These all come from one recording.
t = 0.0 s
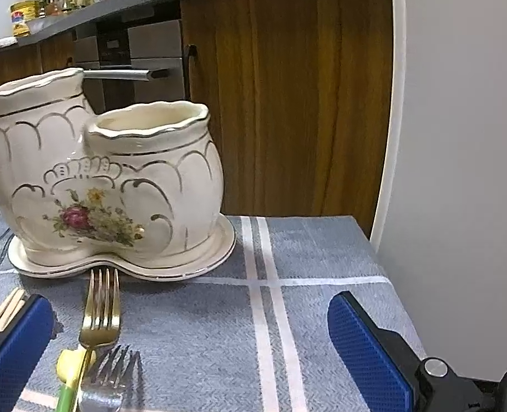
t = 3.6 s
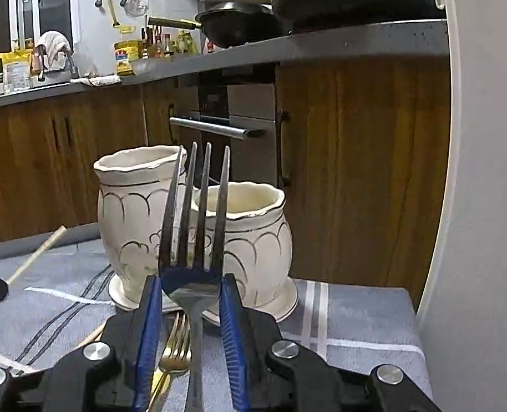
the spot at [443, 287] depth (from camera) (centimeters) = 30.1
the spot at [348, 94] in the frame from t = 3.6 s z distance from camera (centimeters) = 50.2
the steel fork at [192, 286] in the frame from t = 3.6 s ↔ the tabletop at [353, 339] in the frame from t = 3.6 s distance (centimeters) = 21.3
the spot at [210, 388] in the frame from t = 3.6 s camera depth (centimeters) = 23.2
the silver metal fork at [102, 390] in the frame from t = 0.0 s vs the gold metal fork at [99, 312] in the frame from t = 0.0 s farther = gold metal fork
